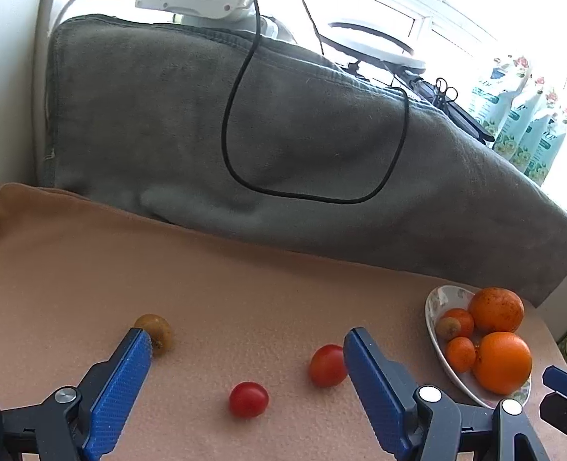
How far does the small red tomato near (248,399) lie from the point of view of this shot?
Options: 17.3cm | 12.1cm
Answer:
17.3cm
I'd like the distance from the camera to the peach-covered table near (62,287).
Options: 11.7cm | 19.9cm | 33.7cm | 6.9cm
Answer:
19.9cm
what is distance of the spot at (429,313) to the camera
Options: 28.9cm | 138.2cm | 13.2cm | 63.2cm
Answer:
28.9cm
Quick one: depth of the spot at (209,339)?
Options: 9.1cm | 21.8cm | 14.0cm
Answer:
21.8cm
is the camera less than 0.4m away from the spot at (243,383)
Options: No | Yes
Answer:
Yes
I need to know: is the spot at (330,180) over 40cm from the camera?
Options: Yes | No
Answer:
No
